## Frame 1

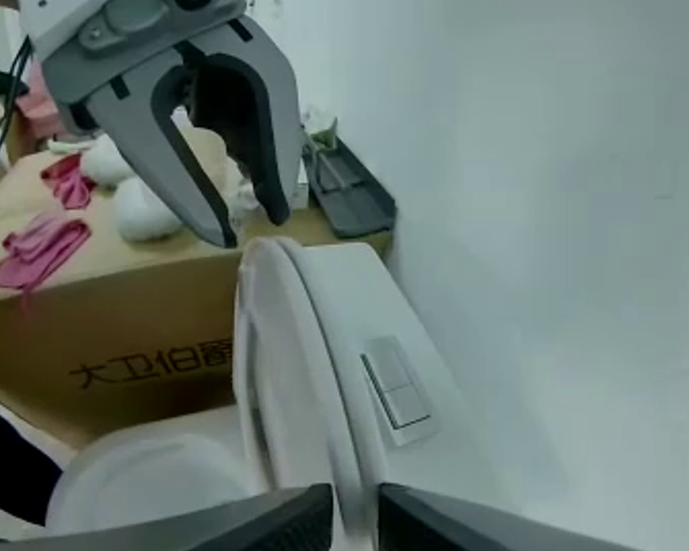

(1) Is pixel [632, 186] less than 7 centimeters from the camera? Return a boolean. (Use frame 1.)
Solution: false
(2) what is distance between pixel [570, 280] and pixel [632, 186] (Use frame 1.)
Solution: approx. 9.2 centimeters
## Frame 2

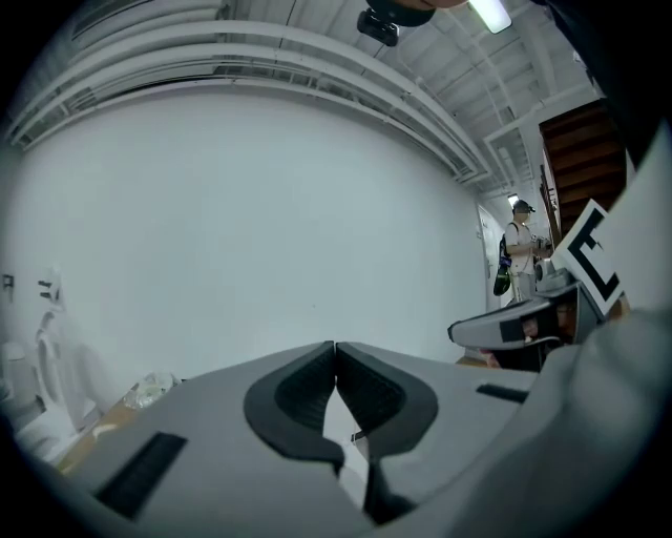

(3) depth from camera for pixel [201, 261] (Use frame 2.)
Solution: approx. 58.3 centimeters
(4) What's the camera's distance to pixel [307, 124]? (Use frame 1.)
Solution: approx. 65.6 centimeters
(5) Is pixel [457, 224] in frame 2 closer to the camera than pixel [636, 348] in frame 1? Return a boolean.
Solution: false
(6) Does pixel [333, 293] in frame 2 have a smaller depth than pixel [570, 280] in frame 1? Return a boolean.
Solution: false
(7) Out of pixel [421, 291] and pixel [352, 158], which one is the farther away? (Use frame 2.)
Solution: pixel [421, 291]
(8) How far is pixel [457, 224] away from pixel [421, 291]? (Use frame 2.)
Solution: approx. 118.0 centimeters
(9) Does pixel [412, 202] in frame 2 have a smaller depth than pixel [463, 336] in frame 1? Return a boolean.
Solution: false
